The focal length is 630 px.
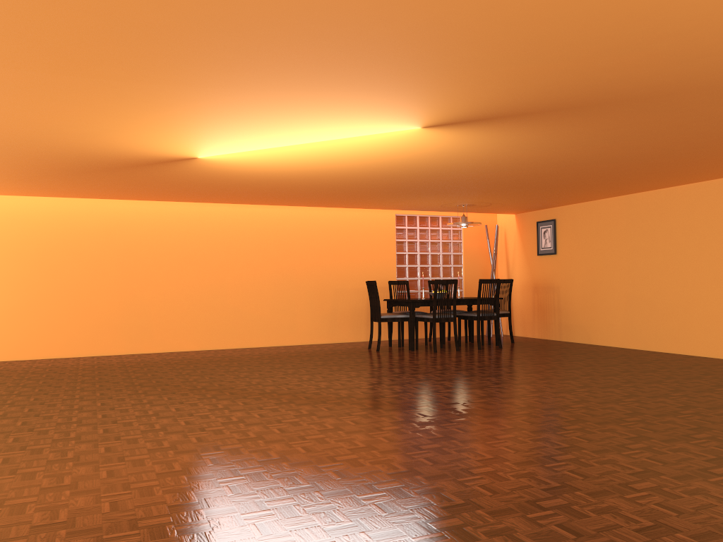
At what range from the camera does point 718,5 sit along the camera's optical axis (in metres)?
2.19

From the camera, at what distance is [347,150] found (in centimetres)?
446

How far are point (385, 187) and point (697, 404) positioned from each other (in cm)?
341

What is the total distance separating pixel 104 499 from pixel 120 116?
2.12 m

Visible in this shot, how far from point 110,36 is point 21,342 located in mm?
5382

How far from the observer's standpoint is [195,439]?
3.12 m

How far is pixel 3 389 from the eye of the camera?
187 inches

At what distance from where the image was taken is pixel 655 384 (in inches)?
179

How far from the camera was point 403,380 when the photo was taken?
4.90m

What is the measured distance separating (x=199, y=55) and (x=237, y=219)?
5182mm

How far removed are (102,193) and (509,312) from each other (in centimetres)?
487

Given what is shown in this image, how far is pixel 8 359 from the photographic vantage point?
6.67 m

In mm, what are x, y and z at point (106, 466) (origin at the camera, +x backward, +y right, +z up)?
(-2670, -1085, -832)

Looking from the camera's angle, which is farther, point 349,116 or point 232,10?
point 349,116

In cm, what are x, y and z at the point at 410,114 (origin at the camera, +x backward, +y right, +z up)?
(-354, 28, 88)

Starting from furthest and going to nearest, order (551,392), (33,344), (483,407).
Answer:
(33,344) → (551,392) → (483,407)

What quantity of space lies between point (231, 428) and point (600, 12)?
259cm

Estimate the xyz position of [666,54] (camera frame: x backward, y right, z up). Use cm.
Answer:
(-266, 129, 92)

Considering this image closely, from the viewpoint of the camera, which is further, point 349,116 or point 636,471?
point 349,116

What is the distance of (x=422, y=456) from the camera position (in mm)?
2749

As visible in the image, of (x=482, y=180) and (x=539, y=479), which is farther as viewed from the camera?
(x=482, y=180)

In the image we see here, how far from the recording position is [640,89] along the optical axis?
315 cm

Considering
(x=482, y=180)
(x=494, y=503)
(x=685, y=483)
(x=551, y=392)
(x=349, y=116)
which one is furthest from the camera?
(x=482, y=180)
